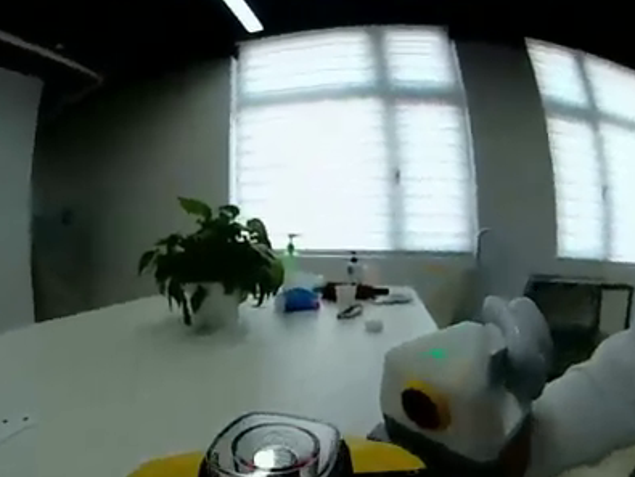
Camera distance of point (344, 138)? A rough figure will do.
Approx. 8 feet.

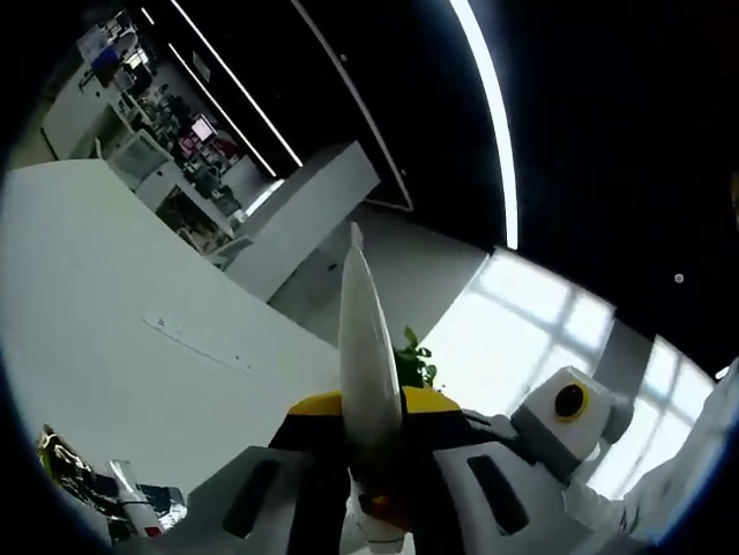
Camera distance of point (301, 201)? A rough figure will do.
Approx. 9 feet.

